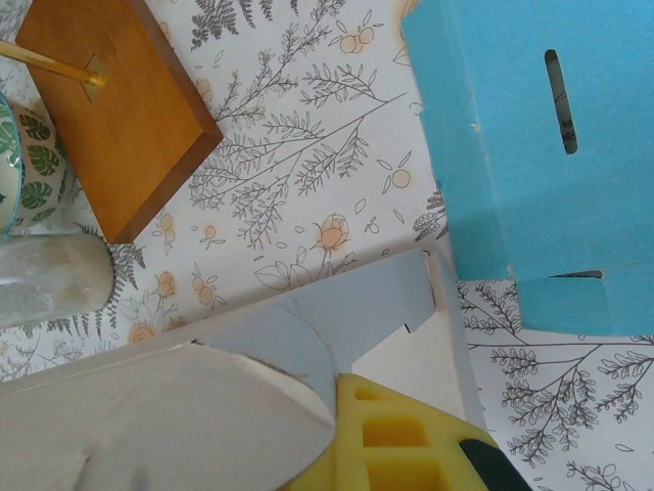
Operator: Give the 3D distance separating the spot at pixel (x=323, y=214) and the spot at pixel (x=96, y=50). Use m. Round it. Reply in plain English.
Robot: Straight-line distance, the spot at pixel (x=323, y=214) to the spot at pixel (x=96, y=50): 0.21 m.
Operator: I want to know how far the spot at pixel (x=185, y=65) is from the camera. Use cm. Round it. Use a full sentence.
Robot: The camera is separated from the spot at pixel (x=185, y=65) by 27 cm.
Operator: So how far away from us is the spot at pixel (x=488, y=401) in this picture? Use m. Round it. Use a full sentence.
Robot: The depth of the spot at pixel (x=488, y=401) is 0.18 m.
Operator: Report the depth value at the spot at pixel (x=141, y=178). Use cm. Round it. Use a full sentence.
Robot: The spot at pixel (x=141, y=178) lies at roughly 27 cm from the camera.
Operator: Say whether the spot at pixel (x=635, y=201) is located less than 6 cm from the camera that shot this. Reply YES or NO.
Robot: NO.
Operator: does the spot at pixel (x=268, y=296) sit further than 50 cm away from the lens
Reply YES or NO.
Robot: NO.
